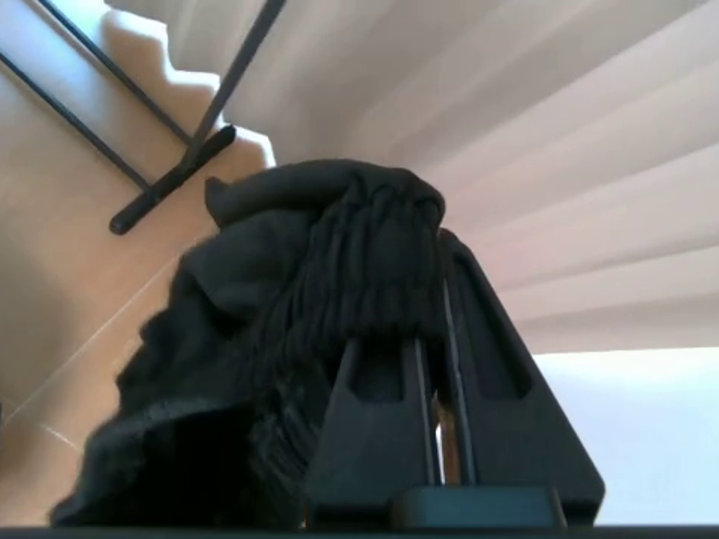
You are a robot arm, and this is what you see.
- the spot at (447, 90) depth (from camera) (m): 0.85
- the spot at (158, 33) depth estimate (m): 1.28
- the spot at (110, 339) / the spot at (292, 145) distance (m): 0.63
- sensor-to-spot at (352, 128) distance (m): 1.07
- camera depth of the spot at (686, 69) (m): 0.61
